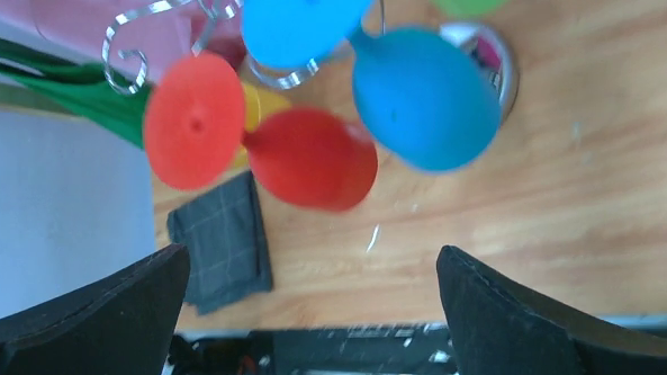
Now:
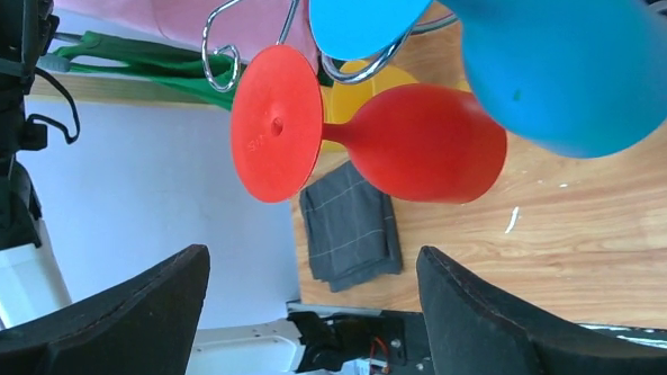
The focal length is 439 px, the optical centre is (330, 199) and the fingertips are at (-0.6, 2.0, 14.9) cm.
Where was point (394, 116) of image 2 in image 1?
[293, 129]
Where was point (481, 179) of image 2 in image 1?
[357, 193]
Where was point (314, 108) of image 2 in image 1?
[236, 111]
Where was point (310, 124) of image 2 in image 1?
[231, 125]
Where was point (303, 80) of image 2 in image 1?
[226, 85]
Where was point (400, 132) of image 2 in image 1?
[298, 144]
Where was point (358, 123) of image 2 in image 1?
[263, 131]
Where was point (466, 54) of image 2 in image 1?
[356, 82]
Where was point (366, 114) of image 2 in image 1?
[270, 125]
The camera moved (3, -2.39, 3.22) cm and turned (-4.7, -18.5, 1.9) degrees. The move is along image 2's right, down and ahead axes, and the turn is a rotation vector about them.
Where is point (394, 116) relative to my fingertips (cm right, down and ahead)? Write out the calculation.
In image 1: (293, 129)
Lens distortion: small
With the camera's turn undone = (293, 129) rotated by (4.7, 18.5, -1.9) degrees = (434, 88)
Shift in x = 434 - 394 = 40 px
Pixels from centre = 434 - 330 = 104 px
Depth = (focal length * move right - pixels from centre * move ahead) / shift = (439 * 3 - 104 * 3.22) / 40 = (1317 - 334.88) / 40 = 982.12 / 40 = 24.6 cm
Right of the camera = (x - centre x) * depth / focal length = (394 - 330) * 24.6 / 439 = 3.6 cm
Down from the camera = (y - centre y) * depth / focal length = (116 - 199) * 24.6 / 439 = -4.7 cm
Offset = (right, down, depth) - fingertips = (3.6, -4.7, 24.6) - (-0.6, 2.0, 14.9) = (4.2, -6.7, 9.7) cm
Is that point where the fingertips would close? no
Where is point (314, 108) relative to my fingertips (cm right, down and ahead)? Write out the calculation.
In image 1: (236, 111)
Lens distortion: small
With the camera's turn undone = (236, 111) rotated by (4.7, 18.5, -1.9) degrees = (375, 75)
Shift in x = 375 - 314 = 61 px
Pixels from centre = 375 - 330 = 45 px
Depth = (focal length * move right - pixels from centre * move ahead) / shift = (439 * 3 - 45 * 3.22) / 61 = (1317 - 144.9) / 61 = 1172.1 / 61 = 19.2 cm
Right of the camera = (x - centre x) * depth / focal length = (314 - 330) * 19.2 / 439 = -0.7 cm
Down from the camera = (y - centre y) * depth / focal length = (108 - 199) * 19.2 / 439 = -4.0 cm
Offset = (right, down, depth) - fingertips = (-0.7, -4.0, 19.2) - (-0.6, 2.0, 14.9) = (-0.1, -6.0, 4.3) cm
Is that point where the fingertips would close? no
